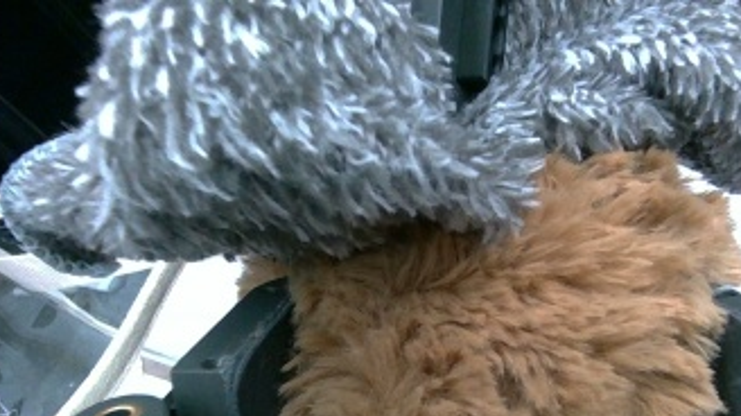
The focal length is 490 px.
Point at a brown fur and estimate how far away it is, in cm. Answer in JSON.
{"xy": [502, 401], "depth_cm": 7.2}
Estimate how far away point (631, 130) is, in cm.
9.8
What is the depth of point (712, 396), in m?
0.08
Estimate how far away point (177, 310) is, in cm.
45.1
